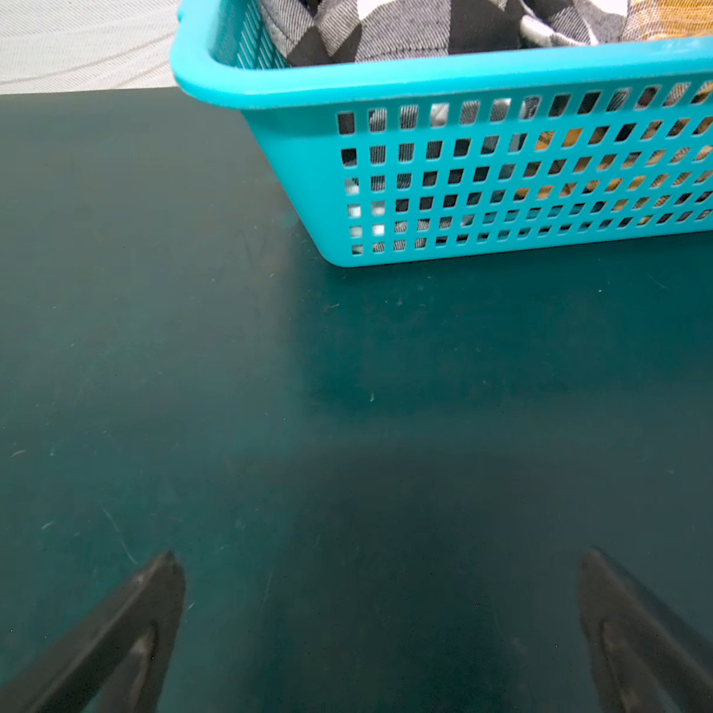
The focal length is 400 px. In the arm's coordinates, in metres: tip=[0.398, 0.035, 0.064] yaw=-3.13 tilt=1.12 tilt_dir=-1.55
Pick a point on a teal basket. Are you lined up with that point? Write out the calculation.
Teal basket: pixel (467, 154)
Spot straight below the gripper: (369, 605)
Offset right in the image ≈ 0.043 m
Offset up in the image ≈ 0.140 m
Image right, in the arm's axes = (cos(yaw), sin(yaw)) = (cos(-3.13), sin(-3.13)) = (-1.000, -0.012)
Image up, in the arm's axes = (-sin(yaw), cos(yaw)) = (0.012, -1.000)
Move = offset right × image right + offset up × image up = 0.043 × (-1.000, -0.012) + 0.140 × (0.012, -1.000) = (-0.041, -0.141) m
Target = tip + move = (0.398, 0.035) + (-0.041, -0.141) = (0.357, -0.106) m
Length of the move = √((-0.041)² + (-0.141)²) = 0.147 m
Lined up (within 0.02 m)? 0.147 ≥ 0.02, so no
